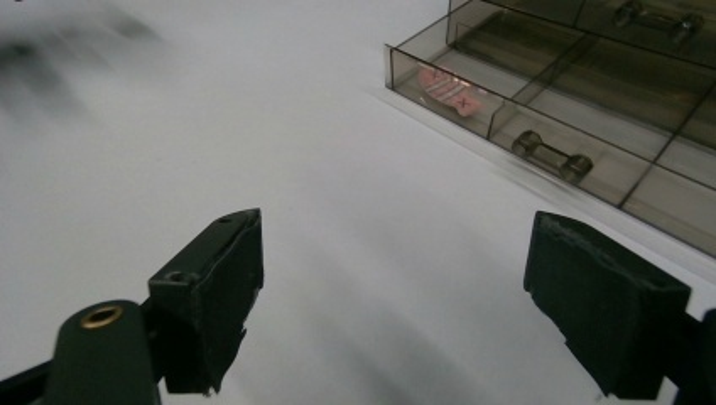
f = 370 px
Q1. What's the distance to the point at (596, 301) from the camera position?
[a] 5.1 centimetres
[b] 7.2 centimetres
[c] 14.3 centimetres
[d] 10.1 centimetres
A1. [b] 7.2 centimetres

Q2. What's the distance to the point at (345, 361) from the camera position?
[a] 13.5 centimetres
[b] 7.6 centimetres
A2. [a] 13.5 centimetres

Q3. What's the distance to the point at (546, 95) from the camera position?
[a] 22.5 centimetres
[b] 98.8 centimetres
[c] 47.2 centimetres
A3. [a] 22.5 centimetres

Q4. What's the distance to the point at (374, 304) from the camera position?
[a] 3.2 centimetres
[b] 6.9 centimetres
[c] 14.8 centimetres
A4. [c] 14.8 centimetres

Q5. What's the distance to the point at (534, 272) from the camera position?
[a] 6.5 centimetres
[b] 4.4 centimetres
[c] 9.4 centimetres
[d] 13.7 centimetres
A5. [c] 9.4 centimetres

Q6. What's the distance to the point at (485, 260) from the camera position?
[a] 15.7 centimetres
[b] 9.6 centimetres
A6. [a] 15.7 centimetres

